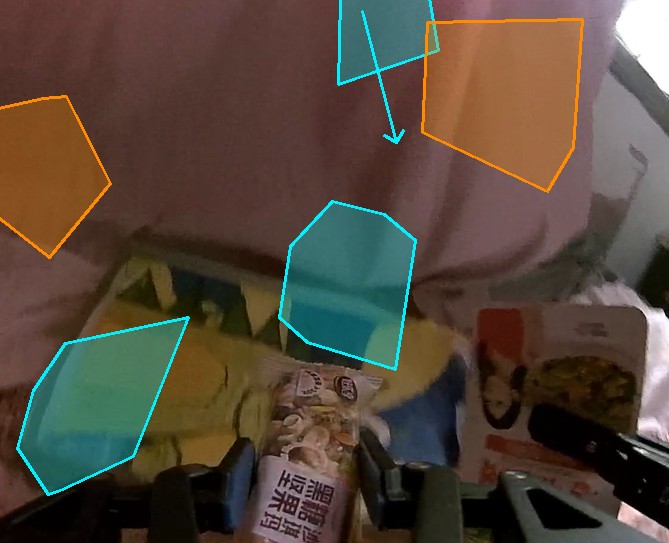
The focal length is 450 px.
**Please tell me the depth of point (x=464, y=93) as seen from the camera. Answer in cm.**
Roughly 48.0 centimeters.

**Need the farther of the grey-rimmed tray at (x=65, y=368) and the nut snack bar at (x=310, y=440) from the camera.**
The grey-rimmed tray.

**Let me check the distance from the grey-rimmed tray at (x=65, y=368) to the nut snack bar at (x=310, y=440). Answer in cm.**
Roughly 21.6 centimeters.

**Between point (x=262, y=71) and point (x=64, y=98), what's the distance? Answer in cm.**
Roughly 24.0 centimeters.

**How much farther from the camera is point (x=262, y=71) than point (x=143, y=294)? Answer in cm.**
Roughly 9.9 centimeters.

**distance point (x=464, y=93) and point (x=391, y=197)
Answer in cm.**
Roughly 15.6 centimeters.

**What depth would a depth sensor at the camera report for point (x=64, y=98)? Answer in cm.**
Roughly 43.2 centimeters.

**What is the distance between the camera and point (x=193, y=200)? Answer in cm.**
Roughly 50.7 centimeters.

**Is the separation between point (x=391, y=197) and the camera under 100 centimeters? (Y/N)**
Y.

